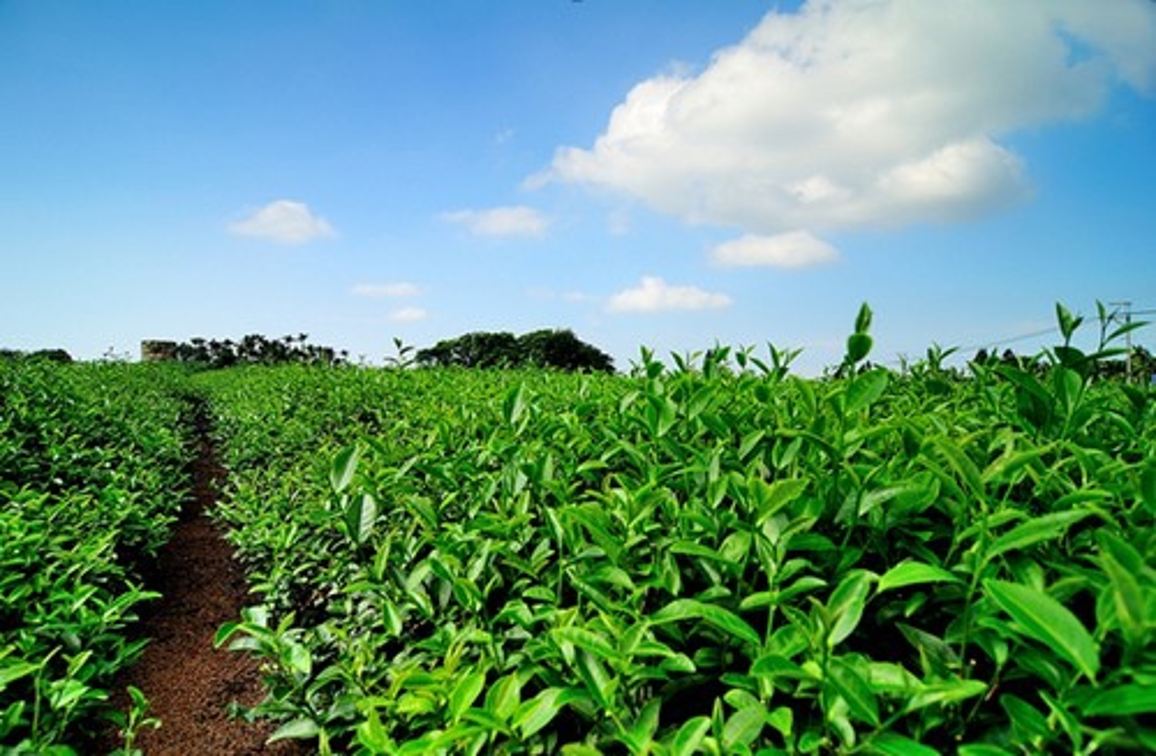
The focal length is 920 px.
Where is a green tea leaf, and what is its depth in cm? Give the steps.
Position in the image: (1048, 623)
Opposite edges: (983, 581), (1099, 664)
Apparent size = √((1099 − 983)² + (664 − 581)²) = 143 px
True size ≈ 7.0 cm
Depth = focal length × true size / apparent size = 920 × 7.0 / 143 = 45.0 cm
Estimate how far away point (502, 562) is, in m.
0.532
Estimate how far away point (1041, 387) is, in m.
0.509
